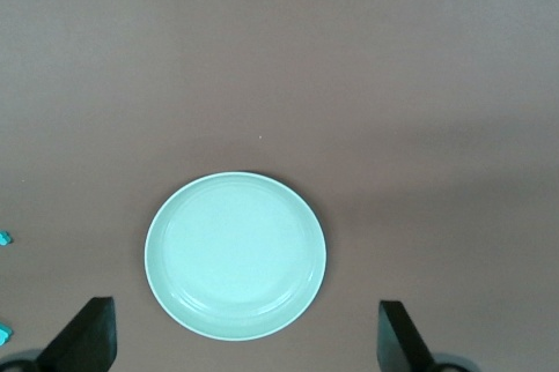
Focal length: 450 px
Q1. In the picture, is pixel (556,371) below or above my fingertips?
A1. below

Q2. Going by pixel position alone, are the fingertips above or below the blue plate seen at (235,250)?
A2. below

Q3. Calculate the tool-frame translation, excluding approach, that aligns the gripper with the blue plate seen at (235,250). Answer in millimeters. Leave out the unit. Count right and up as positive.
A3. [-37, -97]

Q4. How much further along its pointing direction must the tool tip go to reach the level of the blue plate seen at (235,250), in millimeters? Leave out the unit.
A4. 337

